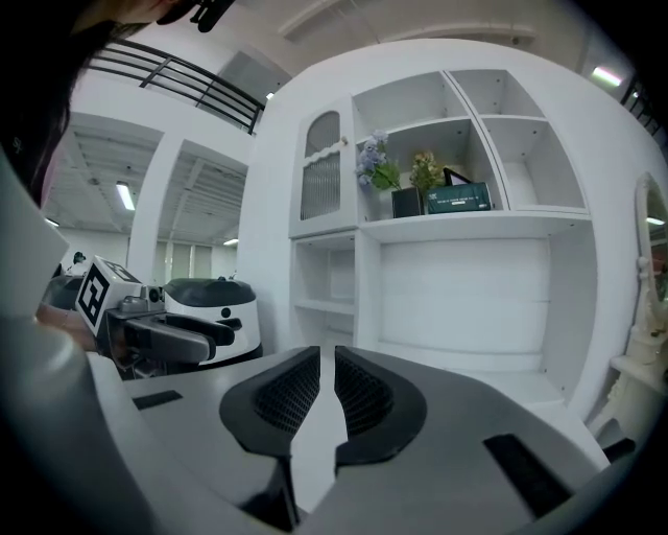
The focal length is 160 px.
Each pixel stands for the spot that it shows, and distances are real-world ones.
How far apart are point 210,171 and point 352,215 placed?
2.559 m

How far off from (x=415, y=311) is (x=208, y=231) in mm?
5973

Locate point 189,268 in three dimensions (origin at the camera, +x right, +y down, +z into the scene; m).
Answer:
(-5.921, 0.064, 5.212)

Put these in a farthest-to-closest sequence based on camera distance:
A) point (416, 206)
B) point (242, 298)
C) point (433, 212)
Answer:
point (242, 298) → point (416, 206) → point (433, 212)

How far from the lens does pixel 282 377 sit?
6.7cm

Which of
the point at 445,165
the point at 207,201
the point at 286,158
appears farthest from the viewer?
the point at 207,201

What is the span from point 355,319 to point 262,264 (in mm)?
966

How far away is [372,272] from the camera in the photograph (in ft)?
1.802

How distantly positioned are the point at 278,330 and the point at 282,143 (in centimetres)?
157.0

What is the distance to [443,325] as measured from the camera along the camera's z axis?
0.505 metres

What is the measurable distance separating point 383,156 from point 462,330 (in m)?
0.657

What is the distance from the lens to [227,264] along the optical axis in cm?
578.7

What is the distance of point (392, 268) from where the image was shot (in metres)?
0.634

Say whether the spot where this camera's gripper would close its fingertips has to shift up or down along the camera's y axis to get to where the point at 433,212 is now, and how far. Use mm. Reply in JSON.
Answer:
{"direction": "up", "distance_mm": 192}

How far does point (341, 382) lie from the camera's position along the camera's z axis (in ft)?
0.319

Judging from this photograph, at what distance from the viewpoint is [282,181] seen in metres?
1.105

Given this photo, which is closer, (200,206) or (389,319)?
(389,319)

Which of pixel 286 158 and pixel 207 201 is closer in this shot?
pixel 286 158

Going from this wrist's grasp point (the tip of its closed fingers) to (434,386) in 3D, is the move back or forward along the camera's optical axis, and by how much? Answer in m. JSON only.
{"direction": "back", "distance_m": 0.053}

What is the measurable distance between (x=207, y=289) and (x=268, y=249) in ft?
1.853

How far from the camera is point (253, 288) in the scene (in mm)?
1251

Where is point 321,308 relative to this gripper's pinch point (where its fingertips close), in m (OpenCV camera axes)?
(-0.030, 0.094, 0.431)

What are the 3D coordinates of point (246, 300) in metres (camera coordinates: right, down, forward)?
(-0.506, 0.201, 0.856)

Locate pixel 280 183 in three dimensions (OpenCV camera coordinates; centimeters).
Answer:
(-40.8, -64.9, 111.7)

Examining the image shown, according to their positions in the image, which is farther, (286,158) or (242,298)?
(286,158)

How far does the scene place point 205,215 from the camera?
3190mm

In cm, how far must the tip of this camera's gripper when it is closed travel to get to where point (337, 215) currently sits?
44.1
